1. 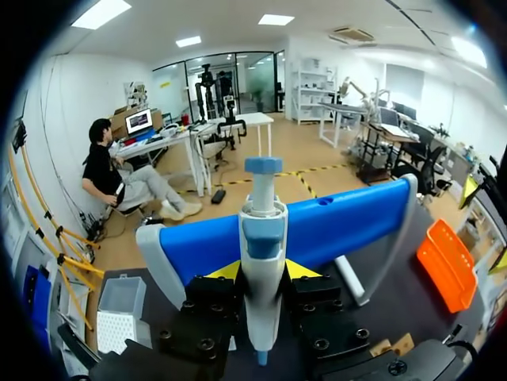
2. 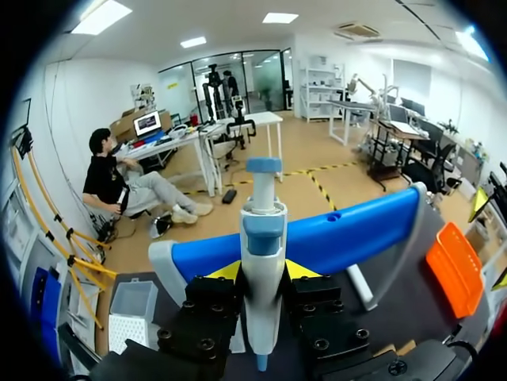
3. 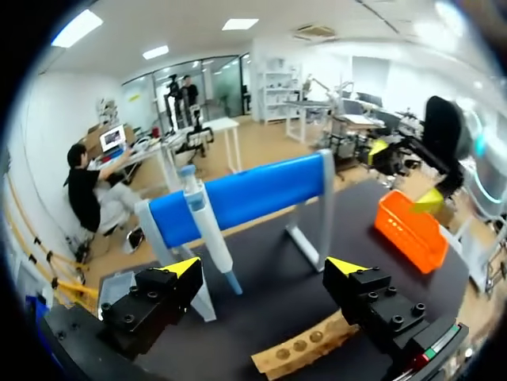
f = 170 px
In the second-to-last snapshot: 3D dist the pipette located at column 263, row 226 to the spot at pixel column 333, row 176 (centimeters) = 209.7
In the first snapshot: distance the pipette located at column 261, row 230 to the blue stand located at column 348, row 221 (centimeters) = 10.0
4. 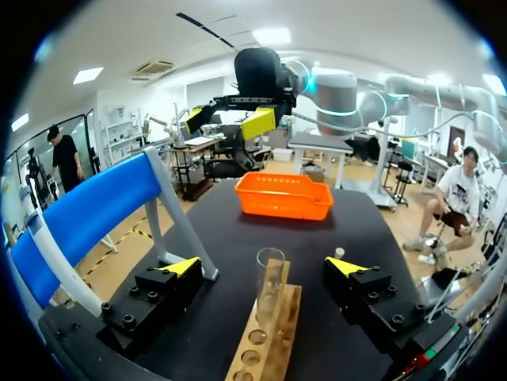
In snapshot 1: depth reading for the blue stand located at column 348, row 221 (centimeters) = 13.8
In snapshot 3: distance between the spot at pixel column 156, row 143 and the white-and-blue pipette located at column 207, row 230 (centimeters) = 167.6
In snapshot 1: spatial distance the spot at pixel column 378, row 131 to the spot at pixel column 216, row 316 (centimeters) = 200.9
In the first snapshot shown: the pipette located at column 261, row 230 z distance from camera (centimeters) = 7.7
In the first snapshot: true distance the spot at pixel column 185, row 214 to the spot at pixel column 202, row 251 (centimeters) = 158.8
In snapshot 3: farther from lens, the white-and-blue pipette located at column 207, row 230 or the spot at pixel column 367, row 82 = spot at pixel column 367, row 82
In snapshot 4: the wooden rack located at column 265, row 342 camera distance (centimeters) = 14.4
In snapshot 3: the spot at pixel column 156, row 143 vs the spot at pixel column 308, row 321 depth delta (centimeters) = 111.7
